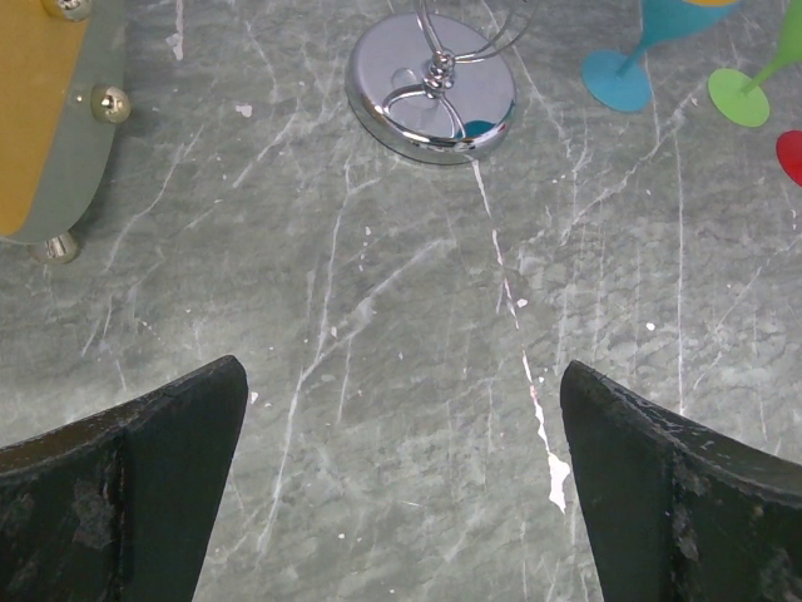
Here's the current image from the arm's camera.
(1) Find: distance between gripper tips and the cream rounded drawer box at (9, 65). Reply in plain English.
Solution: Distance from the fingertips to the cream rounded drawer box: 22.5cm.
